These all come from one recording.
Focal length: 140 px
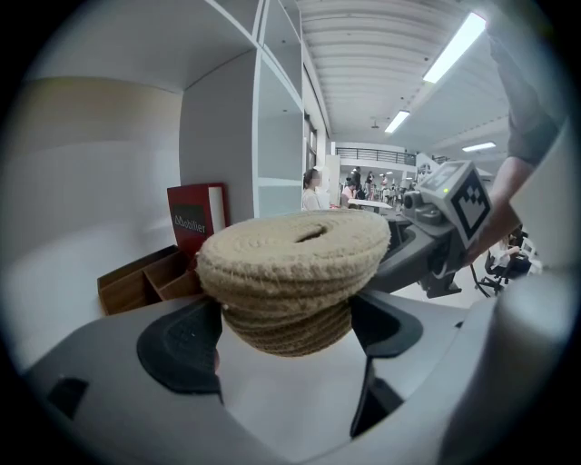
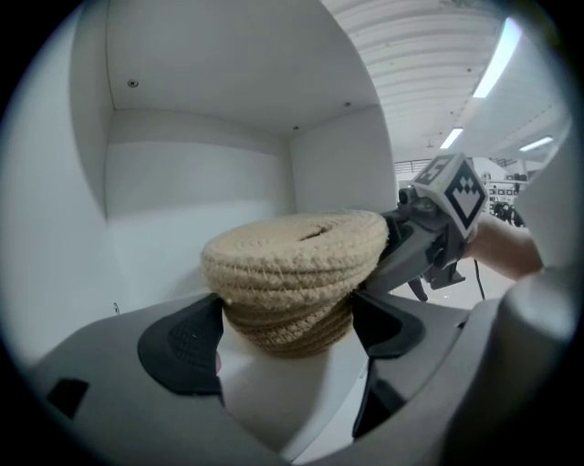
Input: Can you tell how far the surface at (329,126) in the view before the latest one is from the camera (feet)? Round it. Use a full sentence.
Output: Relative to the camera, the surface at (329,126) in the view before the latest one sits at a depth of 11 feet.
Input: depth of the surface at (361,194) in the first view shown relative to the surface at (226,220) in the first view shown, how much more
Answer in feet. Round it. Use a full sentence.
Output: How much farther the surface at (361,194) in the first view shown is than the surface at (226,220) in the first view shown from the camera: 11 feet.
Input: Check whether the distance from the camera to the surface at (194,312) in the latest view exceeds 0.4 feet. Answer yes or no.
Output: no
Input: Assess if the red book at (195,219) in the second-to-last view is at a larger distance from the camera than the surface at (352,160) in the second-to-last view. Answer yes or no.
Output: no
